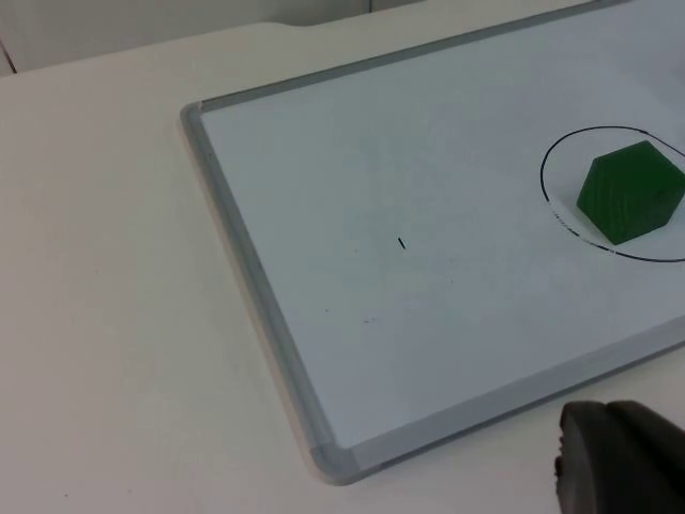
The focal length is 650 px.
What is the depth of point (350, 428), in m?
0.408
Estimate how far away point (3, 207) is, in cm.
54.0
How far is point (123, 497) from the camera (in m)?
0.385
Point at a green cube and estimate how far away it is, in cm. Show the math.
Position in the image: (634, 187)
Edges: (597, 158), (664, 225)
Span in the image = sqrt((664 - 597)**2 + (225 - 158)**2) = 95 px
True span ~ 7.5 cm
Depth = focal length * true span / span in the image = 650 * 7.5 / 95 = 51.3 cm
